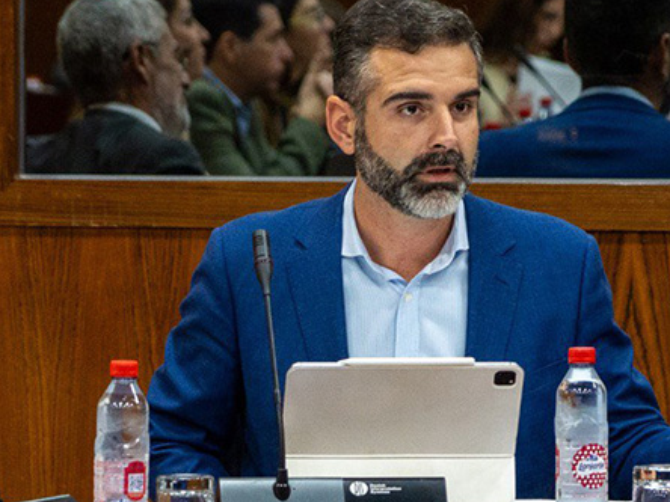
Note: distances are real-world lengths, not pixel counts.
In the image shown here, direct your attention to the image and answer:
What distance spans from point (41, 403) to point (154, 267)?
15.6 inches

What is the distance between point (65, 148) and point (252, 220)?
226 cm

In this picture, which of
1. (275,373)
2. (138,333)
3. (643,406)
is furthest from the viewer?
(138,333)

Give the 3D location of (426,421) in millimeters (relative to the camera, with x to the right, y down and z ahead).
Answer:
(117, 219, 4441)

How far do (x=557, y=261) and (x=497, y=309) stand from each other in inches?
7.4

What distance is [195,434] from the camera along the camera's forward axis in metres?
5.31

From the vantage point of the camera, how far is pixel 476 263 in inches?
216

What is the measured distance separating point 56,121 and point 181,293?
52cm

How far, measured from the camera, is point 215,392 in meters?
5.34

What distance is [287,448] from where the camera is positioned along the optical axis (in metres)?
4.51

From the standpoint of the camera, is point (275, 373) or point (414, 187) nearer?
point (275, 373)

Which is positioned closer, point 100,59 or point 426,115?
point 426,115

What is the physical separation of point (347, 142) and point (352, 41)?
0.19 meters

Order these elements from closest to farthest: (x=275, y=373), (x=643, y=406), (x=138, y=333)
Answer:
1. (x=275, y=373)
2. (x=643, y=406)
3. (x=138, y=333)

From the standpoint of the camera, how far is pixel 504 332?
5364 millimetres

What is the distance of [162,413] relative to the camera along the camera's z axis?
5.31 metres

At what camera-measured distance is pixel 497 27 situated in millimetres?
8847

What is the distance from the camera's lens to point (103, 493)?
4197mm

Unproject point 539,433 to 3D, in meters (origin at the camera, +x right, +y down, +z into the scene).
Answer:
(0.31, 0.28, 5.29)

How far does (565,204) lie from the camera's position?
766 centimetres

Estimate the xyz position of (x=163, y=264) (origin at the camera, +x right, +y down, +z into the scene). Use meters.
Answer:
(-0.38, 0.03, 7.71)

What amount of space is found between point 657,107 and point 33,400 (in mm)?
1590

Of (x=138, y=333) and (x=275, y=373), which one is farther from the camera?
(x=138, y=333)
